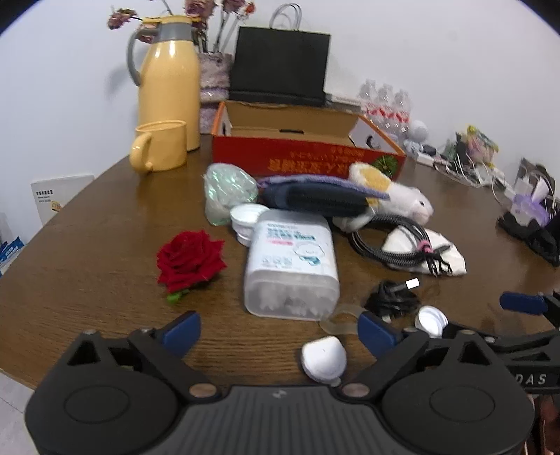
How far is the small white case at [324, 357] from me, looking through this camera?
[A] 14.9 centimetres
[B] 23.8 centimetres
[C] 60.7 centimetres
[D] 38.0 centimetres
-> [A] 14.9 centimetres
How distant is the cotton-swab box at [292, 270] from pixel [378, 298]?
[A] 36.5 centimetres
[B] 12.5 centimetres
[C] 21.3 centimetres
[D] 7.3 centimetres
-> [D] 7.3 centimetres
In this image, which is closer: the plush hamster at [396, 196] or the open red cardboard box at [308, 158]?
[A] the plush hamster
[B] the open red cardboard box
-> [A] the plush hamster
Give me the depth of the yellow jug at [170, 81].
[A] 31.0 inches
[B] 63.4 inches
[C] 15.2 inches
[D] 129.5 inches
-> [C] 15.2 inches
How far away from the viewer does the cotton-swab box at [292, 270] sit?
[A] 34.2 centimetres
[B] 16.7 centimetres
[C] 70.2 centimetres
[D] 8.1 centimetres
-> [B] 16.7 centimetres
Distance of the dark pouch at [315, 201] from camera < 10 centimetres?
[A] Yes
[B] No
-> [B] No
